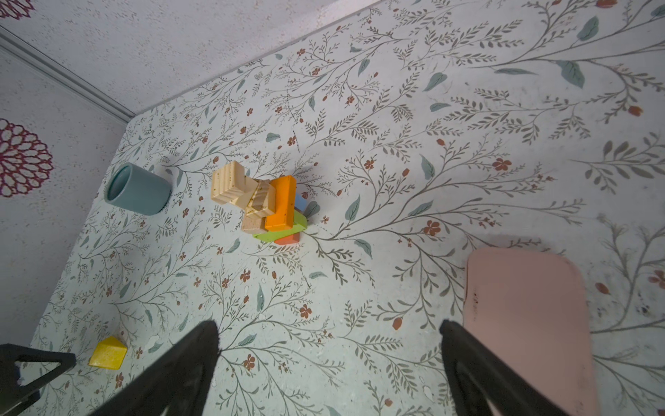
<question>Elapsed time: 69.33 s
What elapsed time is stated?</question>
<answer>69.33 s</answer>
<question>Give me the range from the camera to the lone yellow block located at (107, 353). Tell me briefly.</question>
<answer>Approximately 35.4 cm.</answer>
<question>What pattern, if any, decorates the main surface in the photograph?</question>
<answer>The surface is decorated with trailing vines, leaves and small reddish-brown flowers on a pale background.</answer>
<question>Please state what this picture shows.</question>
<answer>The picture shows a robot gripper's view of a patterned surface holding a blue-grey cup, a cluster of coloured and wood-toned blocks, a yellow block and a flat pink item.</answer>
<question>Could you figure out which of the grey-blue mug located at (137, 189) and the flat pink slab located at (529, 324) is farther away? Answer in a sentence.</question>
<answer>That's the grey-blue mug.</answer>
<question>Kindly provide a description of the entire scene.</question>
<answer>A pale surface with a botanical print fills most of the view, and two dark gripper fingers appear at the lower edge. A cluster of wood-toned, orange and green pieces stands near a blue-grey cup, while a yellow piece lies at the lower left and a flat pink object with rounded corners lies at the lower right. Part of a red openwork item is visible at the left edge against a plain, light area.</answer>
